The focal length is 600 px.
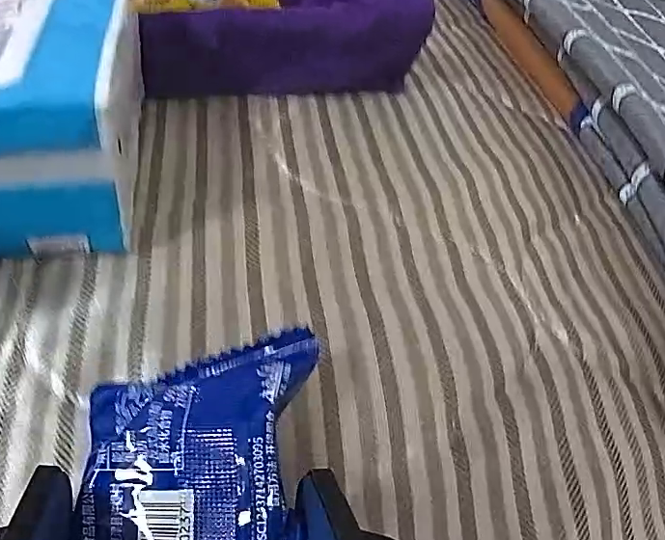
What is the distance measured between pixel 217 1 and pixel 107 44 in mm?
106

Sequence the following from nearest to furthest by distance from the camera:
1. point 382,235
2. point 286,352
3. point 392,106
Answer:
1. point 286,352
2. point 382,235
3. point 392,106

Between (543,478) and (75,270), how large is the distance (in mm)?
141

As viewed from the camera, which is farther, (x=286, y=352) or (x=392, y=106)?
(x=392, y=106)

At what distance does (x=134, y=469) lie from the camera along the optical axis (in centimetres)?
10.5

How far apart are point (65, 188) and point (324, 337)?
0.079 m

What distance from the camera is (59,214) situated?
148 millimetres

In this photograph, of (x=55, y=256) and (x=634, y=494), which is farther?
(x=55, y=256)

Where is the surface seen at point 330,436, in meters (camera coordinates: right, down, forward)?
(0.000, 0.039, 0.139)

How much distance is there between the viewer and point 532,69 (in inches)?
10.95

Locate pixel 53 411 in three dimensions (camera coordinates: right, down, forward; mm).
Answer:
(-67, 34, 130)

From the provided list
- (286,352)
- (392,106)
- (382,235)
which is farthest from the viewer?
(392,106)

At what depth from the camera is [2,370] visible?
0.134m

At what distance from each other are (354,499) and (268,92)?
6.34 inches

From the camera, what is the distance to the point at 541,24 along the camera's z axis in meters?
0.260

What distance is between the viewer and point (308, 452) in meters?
0.135

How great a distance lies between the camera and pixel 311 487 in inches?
4.24

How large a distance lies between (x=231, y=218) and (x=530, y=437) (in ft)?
0.357

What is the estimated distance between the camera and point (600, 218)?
0.216 m

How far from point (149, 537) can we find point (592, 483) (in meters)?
0.112

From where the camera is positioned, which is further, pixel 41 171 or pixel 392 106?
pixel 392 106

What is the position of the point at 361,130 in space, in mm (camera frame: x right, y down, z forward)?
(13, -53, 226)

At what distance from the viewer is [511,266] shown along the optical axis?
7.46 inches
